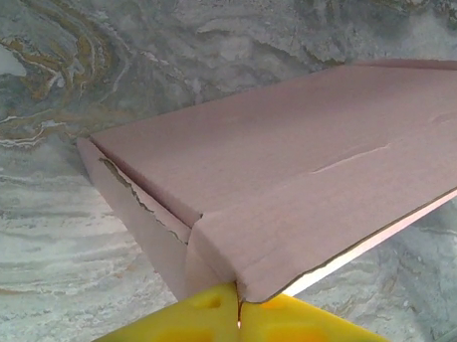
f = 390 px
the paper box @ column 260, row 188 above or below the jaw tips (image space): above
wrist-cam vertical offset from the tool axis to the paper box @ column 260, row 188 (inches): up: 0.5
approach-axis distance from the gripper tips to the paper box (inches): 1.4
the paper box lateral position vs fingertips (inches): right: 0.3
